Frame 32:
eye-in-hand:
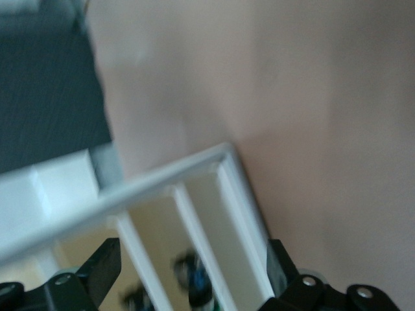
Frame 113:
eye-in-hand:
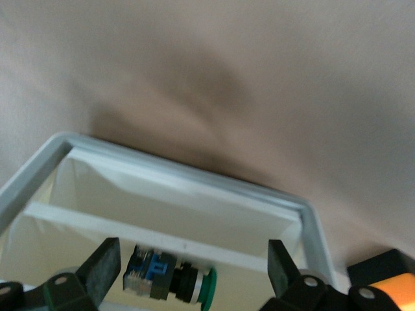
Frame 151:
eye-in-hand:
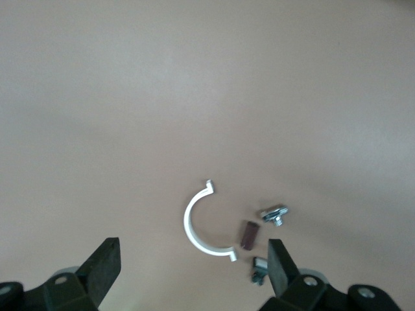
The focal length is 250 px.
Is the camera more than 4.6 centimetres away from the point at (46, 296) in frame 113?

yes

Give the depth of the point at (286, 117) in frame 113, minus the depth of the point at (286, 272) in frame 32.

10.3 centimetres

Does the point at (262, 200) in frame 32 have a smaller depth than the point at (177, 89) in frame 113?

no

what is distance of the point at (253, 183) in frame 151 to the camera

57.4 centimetres

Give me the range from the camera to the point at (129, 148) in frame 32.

62.1 centimetres

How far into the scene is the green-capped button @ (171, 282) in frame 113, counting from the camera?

21.9 centimetres

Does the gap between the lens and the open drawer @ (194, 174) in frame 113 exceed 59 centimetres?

no

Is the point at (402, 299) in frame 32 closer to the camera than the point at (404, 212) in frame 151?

yes

